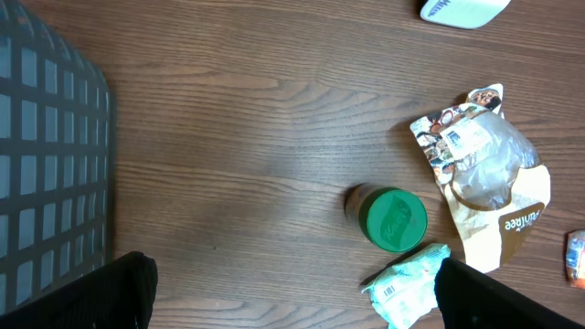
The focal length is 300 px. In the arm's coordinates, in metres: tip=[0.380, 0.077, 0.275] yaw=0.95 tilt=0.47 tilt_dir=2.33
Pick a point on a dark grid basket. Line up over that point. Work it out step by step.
Dark grid basket: at (58, 106)
Where the gripper would land: (271, 192)
Offset right in the picture ≈ -0.165 m
Offset up in the picture ≈ 0.076 m
Picture right, in the arm's axes = (cos(yaw), sin(yaw)) = (cos(0.95), sin(0.95)) = (0.582, 0.813)
Picture up, in the arm's axes = (-sin(yaw), cos(yaw)) = (-0.813, 0.582)
Move = offset right × picture right + offset up × picture up = -0.165 × (0.582, 0.813) + 0.076 × (-0.813, 0.582) = (-0.158, -0.090) m
Target = tip + move = (0.380, 0.077) + (-0.158, -0.090) = (0.222, -0.013) m
Distance to move = √((-0.158)² + (-0.090)²) = 0.182 m
Lined up before the move (within 0.02 m)? 0.182 ≥ 0.02, so no
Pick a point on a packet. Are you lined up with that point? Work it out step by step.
Packet: at (492, 177)
Where the gripper would land: (271, 192)
Offset right in the picture ≈ 0.266 m
Offset up in the picture ≈ 0.023 m
Picture right, in the arm's axes = (cos(yaw), sin(yaw)) = (cos(0.95), sin(0.95)) = (0.582, 0.813)
Picture up, in the arm's axes = (-sin(yaw), cos(yaw)) = (-0.813, 0.582)
Move = offset right × picture right + offset up × picture up = 0.266 × (0.582, 0.813) + 0.023 × (-0.813, 0.582) = (0.136, 0.230) m
Target = tip + move = (0.380, 0.077) + (0.136, 0.230) = (0.516, 0.307) m
Distance to move = √(0.136² + 0.230²) = 0.267 m
Lined up (within 0.02 m)? 0.267 ≥ 0.02, so no
